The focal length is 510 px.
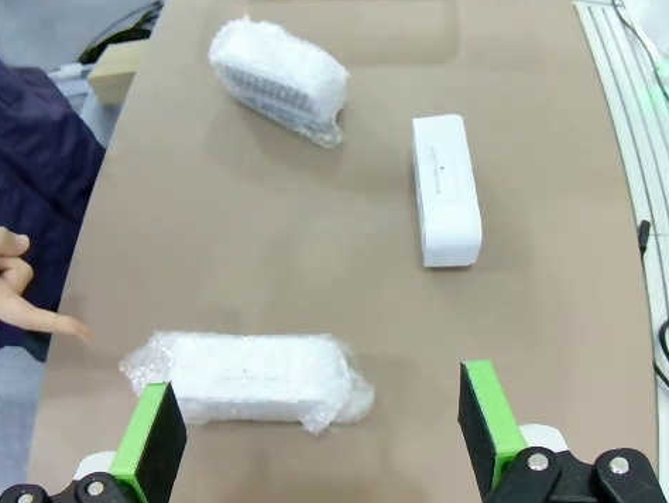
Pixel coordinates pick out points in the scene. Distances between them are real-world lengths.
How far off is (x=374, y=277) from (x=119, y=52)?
1564mm

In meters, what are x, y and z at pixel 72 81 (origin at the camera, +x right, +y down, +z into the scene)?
(-1.025, -0.667, 1.759)

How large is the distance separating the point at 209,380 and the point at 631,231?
1.411ft

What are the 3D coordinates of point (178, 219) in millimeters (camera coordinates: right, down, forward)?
(-162, -33, 518)

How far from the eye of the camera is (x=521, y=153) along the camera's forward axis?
20.41 inches

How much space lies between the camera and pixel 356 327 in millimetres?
458

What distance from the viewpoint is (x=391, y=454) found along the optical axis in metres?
0.408

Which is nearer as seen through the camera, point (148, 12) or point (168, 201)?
point (168, 201)

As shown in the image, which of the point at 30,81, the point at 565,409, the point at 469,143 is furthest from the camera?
the point at 30,81

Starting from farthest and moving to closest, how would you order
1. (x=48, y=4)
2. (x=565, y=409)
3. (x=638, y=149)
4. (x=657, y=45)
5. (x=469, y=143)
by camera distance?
(x=48, y=4) → (x=657, y=45) → (x=638, y=149) → (x=469, y=143) → (x=565, y=409)

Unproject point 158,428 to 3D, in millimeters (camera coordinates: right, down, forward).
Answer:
(-45, 47, 123)

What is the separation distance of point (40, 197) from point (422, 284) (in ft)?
1.543

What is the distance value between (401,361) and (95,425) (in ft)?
0.966

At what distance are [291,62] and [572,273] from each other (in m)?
0.344

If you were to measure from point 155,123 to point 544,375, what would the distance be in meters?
0.503

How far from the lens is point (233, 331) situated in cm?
46.4

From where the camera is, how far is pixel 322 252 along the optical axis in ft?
1.608

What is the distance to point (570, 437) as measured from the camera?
397 mm

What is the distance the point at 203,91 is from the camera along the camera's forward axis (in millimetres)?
591

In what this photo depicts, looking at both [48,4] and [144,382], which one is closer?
[144,382]

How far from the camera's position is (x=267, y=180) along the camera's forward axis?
20.81 inches

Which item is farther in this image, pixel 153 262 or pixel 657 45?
pixel 657 45

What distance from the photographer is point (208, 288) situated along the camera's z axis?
1.587ft
